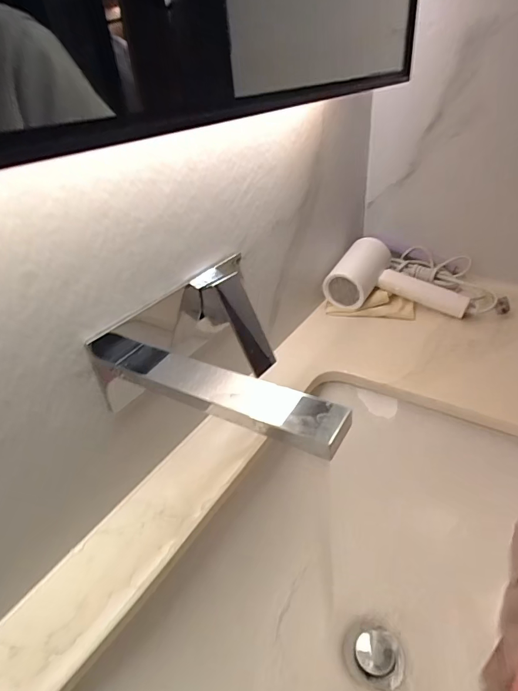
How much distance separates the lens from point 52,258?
0.902 ft

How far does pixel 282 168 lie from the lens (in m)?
0.489

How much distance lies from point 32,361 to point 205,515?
0.213 metres

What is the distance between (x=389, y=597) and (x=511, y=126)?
676 millimetres

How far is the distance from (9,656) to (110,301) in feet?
0.898

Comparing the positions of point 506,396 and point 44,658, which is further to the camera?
point 506,396

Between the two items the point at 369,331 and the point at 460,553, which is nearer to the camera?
the point at 460,553

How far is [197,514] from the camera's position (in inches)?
15.11

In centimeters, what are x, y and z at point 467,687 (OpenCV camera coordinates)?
(19.2, 31.5, 36.8)

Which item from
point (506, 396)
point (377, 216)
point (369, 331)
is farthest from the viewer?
point (377, 216)

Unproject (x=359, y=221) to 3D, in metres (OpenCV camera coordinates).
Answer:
(0.188, -0.232, 0.750)

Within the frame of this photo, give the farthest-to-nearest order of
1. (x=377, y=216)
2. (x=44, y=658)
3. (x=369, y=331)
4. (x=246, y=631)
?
(x=377, y=216)
(x=369, y=331)
(x=246, y=631)
(x=44, y=658)

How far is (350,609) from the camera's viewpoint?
17.05 inches

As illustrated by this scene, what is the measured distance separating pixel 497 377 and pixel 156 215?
0.461 meters

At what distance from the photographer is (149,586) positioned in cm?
33.6

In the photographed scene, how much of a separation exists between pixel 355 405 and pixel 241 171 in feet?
1.125

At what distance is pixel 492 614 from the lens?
15.83 inches

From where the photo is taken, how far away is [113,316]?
32.7cm

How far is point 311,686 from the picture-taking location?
14.76 inches

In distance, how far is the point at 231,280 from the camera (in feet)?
1.357

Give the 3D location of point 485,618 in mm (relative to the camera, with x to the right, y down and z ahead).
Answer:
(228, 275, 403)

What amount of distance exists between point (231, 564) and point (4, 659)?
21.8 centimetres

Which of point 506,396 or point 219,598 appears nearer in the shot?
point 219,598
